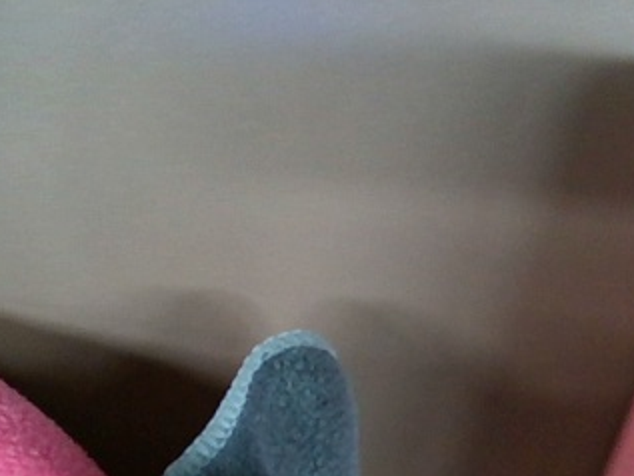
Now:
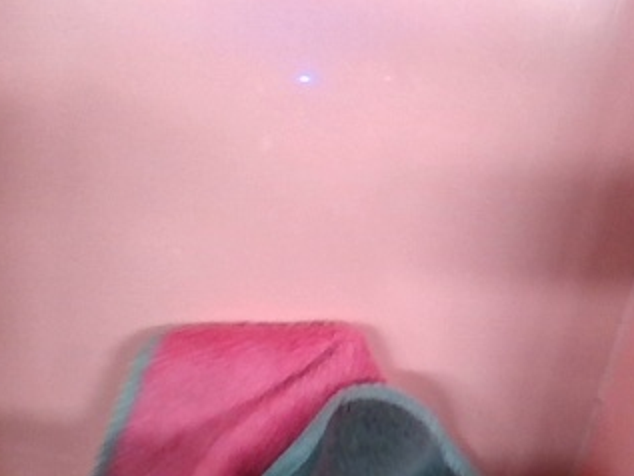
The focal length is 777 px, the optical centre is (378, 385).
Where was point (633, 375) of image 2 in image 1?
out of view
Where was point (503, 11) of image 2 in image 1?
out of view
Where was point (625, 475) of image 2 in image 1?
out of view
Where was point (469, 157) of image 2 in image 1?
out of view
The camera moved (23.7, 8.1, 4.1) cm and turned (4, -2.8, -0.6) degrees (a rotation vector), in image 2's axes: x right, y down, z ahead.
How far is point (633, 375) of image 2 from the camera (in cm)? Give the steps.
Match in image 1: out of view, so can't triangulate
Depth by eye ≈ 23.3 cm
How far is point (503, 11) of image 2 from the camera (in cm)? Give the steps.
Match in image 1: out of view, so can't triangulate
Depth by eye ≈ 20.0 cm
